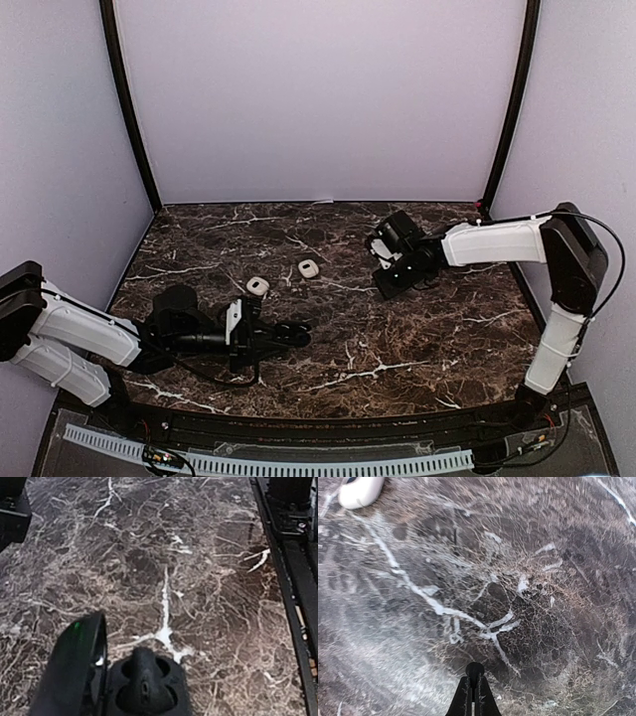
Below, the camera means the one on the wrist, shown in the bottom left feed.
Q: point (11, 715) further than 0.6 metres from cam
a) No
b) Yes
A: a) No
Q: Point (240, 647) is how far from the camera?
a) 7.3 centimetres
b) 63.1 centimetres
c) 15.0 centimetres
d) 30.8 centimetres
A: d) 30.8 centimetres
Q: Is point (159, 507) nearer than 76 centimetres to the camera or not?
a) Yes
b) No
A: a) Yes
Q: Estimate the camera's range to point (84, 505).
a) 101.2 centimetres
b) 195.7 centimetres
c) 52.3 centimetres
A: c) 52.3 centimetres
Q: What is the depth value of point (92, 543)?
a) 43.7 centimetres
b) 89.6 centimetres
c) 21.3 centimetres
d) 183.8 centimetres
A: a) 43.7 centimetres
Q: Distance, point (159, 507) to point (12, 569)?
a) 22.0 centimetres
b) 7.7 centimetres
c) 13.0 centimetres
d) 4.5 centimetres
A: a) 22.0 centimetres
